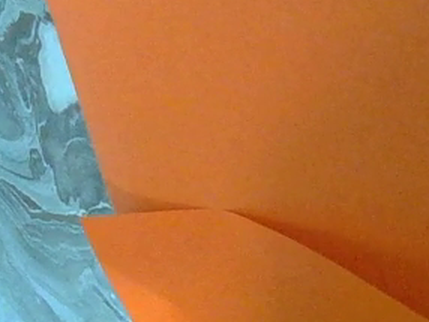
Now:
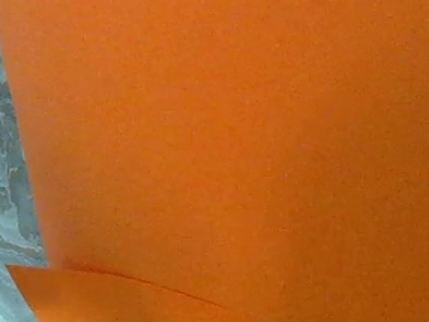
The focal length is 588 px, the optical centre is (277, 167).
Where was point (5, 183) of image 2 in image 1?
[36, 143]
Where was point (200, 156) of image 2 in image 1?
[255, 35]
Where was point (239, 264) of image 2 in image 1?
[322, 171]
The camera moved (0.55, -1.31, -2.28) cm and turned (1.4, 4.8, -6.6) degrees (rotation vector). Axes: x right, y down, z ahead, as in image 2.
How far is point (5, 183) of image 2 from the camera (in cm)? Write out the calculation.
In image 1: (36, 143)
Lens distortion: small
With the camera's turn undone = (36, 143) rotated by (-1.4, -4.8, 6.6) degrees = (-19, 125)
Parallax in y = 125 - 183 = -58 px
Pixels from centre = 125 - 167 = -42 px
Depth = (focal length · move down - pixels from centre · move ahead) / parallax = (588 · (-1.31) - (-42) · (-2.28)) / (-58) = (-770.28 - 95.76) / (-58) = -866.04 / (-58) = 14.9 cm
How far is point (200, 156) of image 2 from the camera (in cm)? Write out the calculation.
In image 1: (255, 35)
Lens distortion: small
With the camera's turn undone = (255, 35) rotated by (-1.4, -4.8, 6.6) degrees = (220, 45)
Parallax in y = 45 - 156 = -111 px
Pixels from centre = 45 - 167 = -122 px
Depth = (focal length · move down - pixels from centre · move ahead) / parallax = (588 · (-1.31) - (-122) · (-2.28)) / (-111) = (-770.28 - 278.16) / (-111) = -1048.44 / (-111) = 9.4 cm
